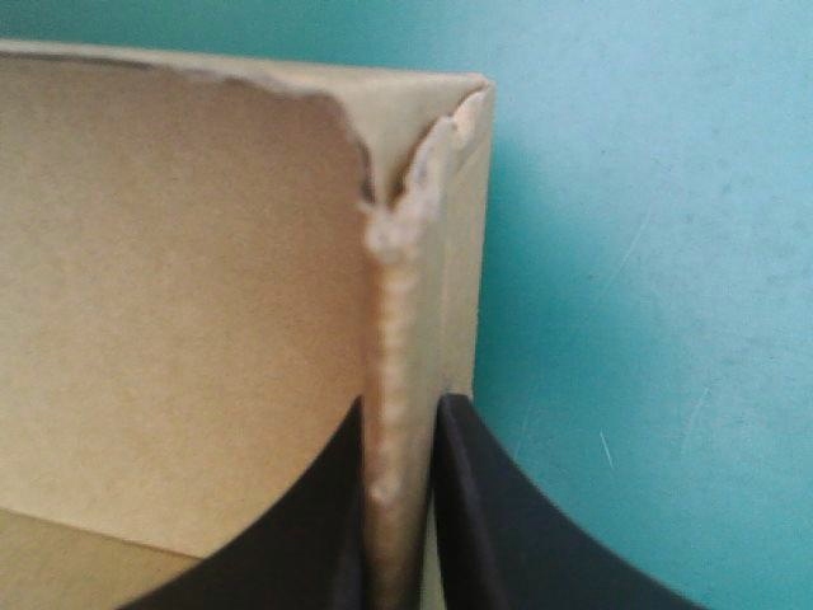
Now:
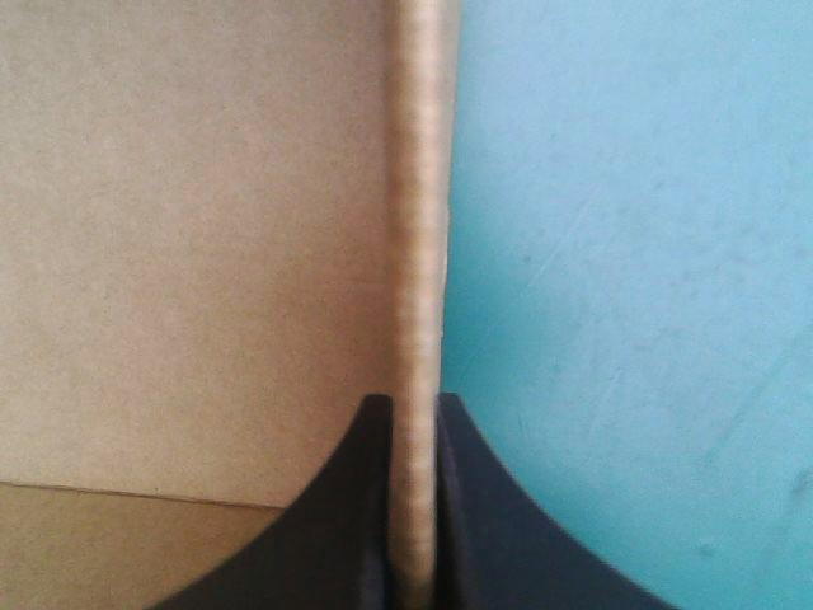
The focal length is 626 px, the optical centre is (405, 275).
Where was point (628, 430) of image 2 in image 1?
[723, 450]
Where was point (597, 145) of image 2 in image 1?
[652, 154]
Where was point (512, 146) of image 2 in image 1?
[562, 166]
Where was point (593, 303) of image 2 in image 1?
[668, 317]
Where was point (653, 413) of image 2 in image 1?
[750, 431]
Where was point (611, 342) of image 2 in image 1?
[693, 357]
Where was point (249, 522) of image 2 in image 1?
hidden
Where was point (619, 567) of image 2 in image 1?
[730, 599]
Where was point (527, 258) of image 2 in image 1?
[591, 277]
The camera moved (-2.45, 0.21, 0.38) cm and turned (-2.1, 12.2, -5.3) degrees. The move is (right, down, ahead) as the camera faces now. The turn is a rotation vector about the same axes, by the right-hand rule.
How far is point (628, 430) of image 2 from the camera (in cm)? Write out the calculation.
In image 1: (723, 450)
Lens distortion: small
Corrected for the turn = (723, 450) rotated by (2.1, -12.2, 5.3) degrees = (553, 434)
Shift in x = 553 - 628 = -75 px
Pixels from centre = 553 - 405 = 148 px
Depth = (focal length · move right - pixels from centre · move ahead) / shift = (626 · (-2.45) - 148 · 0.38) / (-75) = (-1533.7 - 56.24) / (-75) = -1589.94 / (-75) = 21.2 cm
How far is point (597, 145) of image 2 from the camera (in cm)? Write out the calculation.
In image 1: (652, 154)
Lens distortion: small
Corrected for the turn = (652, 154) rotated by (2.1, -12.2, 5.3) degrees = (520, 154)
Shift in x = 520 - 597 = -77 px
Pixels from centre = 520 - 405 = 115 px
Depth = (focal length · move right - pixels from centre · move ahead) / shift = (626 · (-2.45) - 115 · 0.38) / (-77) = (-1533.7 - 43.7) / (-77) = -1577.4 / (-77) = 20.5 cm
